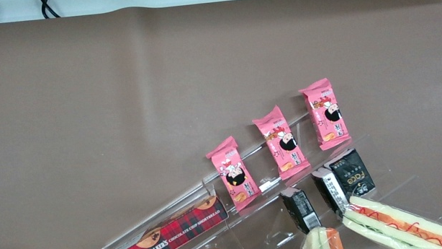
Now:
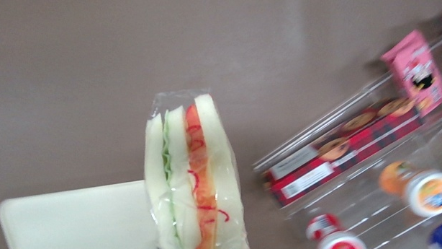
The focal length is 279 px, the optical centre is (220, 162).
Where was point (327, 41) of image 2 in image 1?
[171, 137]
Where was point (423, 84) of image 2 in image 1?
[235, 182]
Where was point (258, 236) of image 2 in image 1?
out of view
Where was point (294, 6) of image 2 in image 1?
[143, 108]
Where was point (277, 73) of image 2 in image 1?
[128, 162]
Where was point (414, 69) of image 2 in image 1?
[227, 168]
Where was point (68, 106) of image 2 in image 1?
out of view
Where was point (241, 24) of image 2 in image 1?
[97, 119]
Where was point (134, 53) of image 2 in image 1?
[0, 138]
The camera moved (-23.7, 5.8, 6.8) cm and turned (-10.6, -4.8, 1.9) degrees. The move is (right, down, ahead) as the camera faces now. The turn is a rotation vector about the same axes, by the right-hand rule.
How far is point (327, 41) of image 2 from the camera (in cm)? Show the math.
Match in image 1: (171, 137)
Lens distortion: small
Corrected for the turn = (171, 137) rotated by (10.6, 4.8, -1.9) degrees = (192, 85)
Shift in x = 192 − 327 = -135 px
Pixels from centre = 192 − 220 = -28 px
Depth = (focal length × move right − pixels from centre × move ahead) ÷ shift = (279 × (-23.7) − (-28) × 6.8) ÷ (-135) = (-6612.3 − (-190.4)) ÷ (-135) = -6421.9 ÷ (-135) = 47.6 cm
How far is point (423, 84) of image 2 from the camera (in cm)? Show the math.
Match in image 1: (235, 182)
Lens distortion: small
Corrected for the turn = (235, 182) rotated by (10.6, 4.8, -1.9) degrees = (259, 129)
Shift in x = 259 − 423 = -164 px
Pixels from centre = 259 − 220 = 39 px
Depth = (focal length × move right − pixels from centre × move ahead) ÷ shift = (279 × (-23.7) − 39 × 6.8) ÷ (-164) = (-6612.3 − 265.2) ÷ (-164) = -6877.5 ÷ (-164) = 41.9 cm
